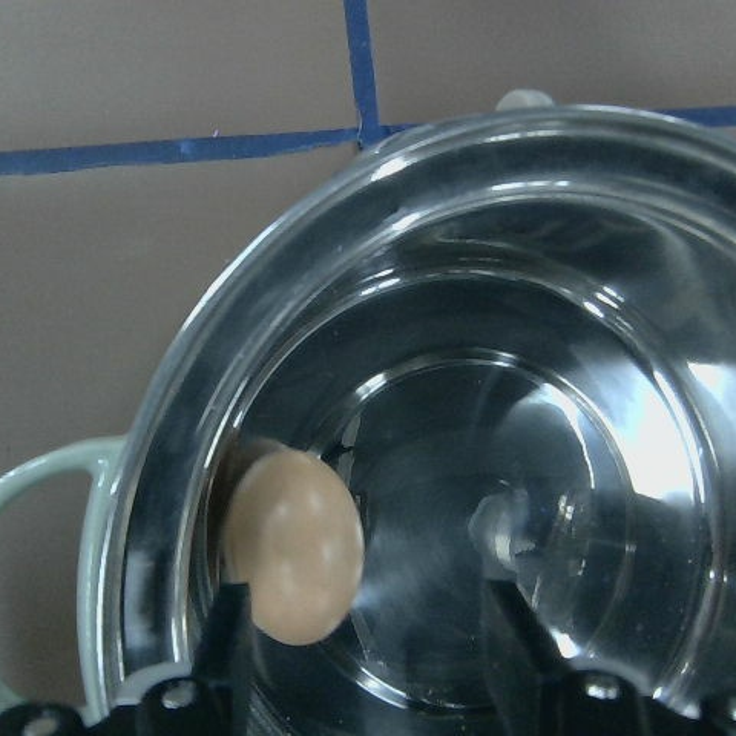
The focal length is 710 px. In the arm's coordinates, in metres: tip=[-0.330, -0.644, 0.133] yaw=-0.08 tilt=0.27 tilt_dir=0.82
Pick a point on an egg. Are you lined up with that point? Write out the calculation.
Egg: pixel (292, 535)
Spot straight below the gripper: (323, 579)
Error right in the picture ≈ -0.009 m
Error up in the picture ≈ 0.013 m
Picture right, in the arm's axes = (cos(yaw), sin(yaw)) = (cos(-0.08), sin(-0.08)) = (0.997, -0.080)
Picture up, in the arm's axes = (-sin(yaw), cos(yaw)) = (0.080, 0.997)
Move = error right × picture right + error up × picture up = -0.009 × (0.997, -0.080) + 0.013 × (0.080, 0.997) = (-0.008, 0.014) m
New position = tip + move = (-0.330, -0.644) + (-0.008, 0.014) = (-0.338, -0.630) m
Distance to move = √((-0.008)² + 0.014²) = 0.016 m
Lined up (within 0.02 m)? 0.016 < 0.02, so yes
